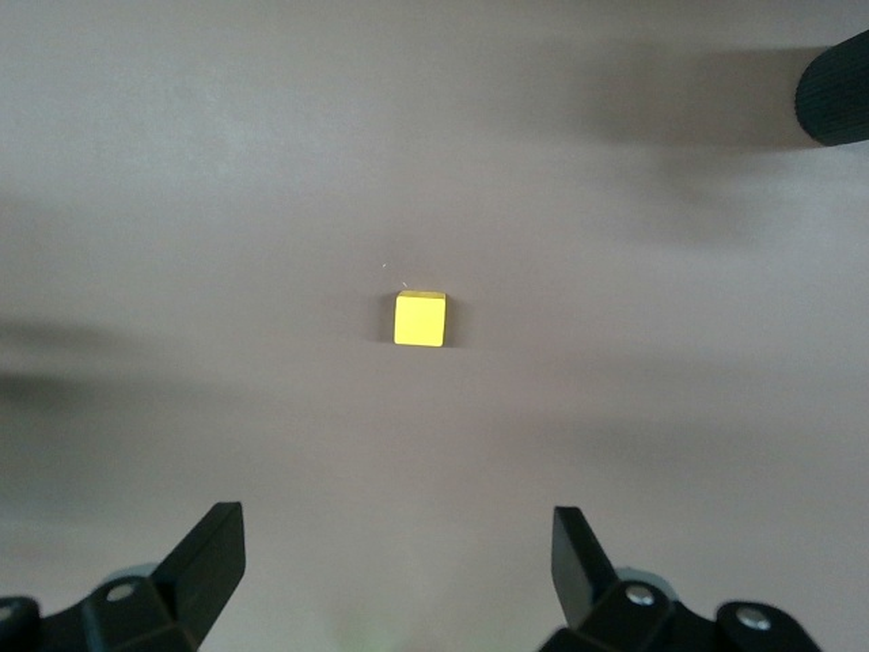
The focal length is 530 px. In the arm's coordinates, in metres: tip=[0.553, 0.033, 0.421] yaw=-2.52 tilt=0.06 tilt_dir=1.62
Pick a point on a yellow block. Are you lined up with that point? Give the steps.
Yellow block: pixel (421, 311)
Going straight down, the gripper lands at: (436, 324)
Error right in the image ≈ -0.014 m
Error up in the image ≈ 0.014 m
Image right, in the arm's axes = (cos(yaw), sin(yaw)) = (cos(-2.52), sin(-2.52)) = (-0.813, -0.582)
Image up, in the arm's axes = (-sin(yaw), cos(yaw)) = (0.582, -0.813)
Move = error right · image right + error up · image up = -0.014 · (-0.813, -0.582) + 0.014 · (0.582, -0.813) = (0.020, -0.003) m
New position = tip + move = (0.553, 0.033) + (0.020, -0.003) = (0.573, 0.030) m
Length of the move = √(0.020² + (-0.003)²) = 0.02022 m
Lined up (within 0.02 m)? 0.02022 ≥ 0.02, so no
